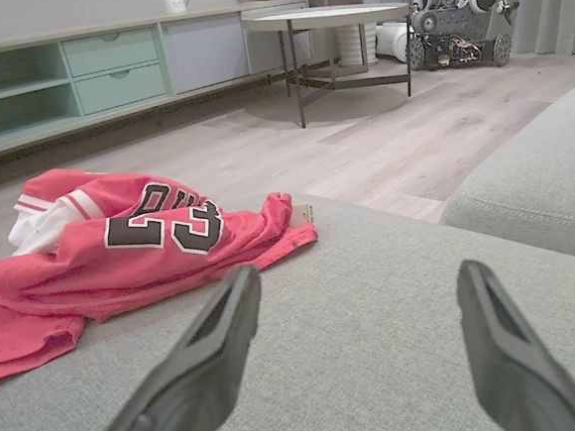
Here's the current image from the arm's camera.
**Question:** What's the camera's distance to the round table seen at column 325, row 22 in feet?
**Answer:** 6.9 ft

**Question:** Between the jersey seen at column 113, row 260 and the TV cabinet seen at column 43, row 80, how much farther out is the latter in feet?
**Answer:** 5.7 ft

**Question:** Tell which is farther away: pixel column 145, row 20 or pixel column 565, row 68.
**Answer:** Pixel column 565, row 68

